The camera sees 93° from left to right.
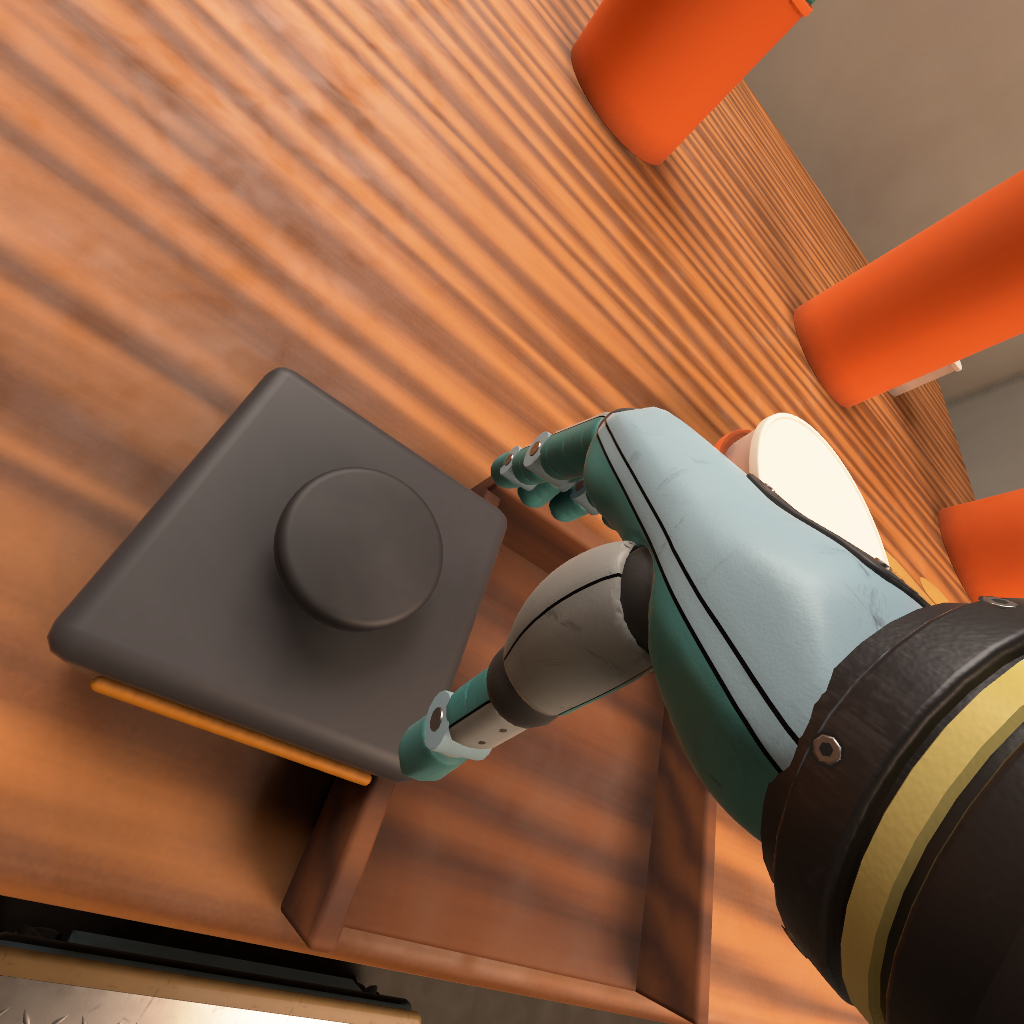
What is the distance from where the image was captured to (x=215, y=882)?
0.209 meters

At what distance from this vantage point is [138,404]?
248mm

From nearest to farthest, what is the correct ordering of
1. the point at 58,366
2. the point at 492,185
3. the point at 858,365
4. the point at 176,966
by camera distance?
the point at 58,366 → the point at 492,185 → the point at 176,966 → the point at 858,365

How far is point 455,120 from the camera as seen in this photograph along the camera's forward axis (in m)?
0.496

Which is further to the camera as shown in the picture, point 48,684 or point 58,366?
point 58,366

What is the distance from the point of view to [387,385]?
34.3cm

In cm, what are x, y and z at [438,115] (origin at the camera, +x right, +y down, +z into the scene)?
(-7.3, -39.3, 48.1)

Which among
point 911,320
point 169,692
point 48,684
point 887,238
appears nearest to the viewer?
point 169,692

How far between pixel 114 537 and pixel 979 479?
9.180ft

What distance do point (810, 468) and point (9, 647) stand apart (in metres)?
0.605

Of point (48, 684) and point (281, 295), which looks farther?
point (281, 295)

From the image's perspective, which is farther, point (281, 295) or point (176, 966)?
point (176, 966)

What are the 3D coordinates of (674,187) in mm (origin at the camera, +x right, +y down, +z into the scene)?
(272, -544, 812)

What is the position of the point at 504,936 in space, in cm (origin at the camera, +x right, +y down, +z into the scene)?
(-0.4, 23.3, 26.6)

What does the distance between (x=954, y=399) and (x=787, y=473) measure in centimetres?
262.3

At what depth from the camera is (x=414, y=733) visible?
15.2 centimetres

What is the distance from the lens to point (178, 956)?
649mm

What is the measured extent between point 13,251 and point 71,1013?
775 mm

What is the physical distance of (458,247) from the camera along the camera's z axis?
0.436m

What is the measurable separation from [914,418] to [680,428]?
5.500 feet

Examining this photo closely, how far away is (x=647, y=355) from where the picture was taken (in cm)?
57.7

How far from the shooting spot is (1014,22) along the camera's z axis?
1372 millimetres

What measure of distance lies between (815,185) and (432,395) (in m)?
1.919
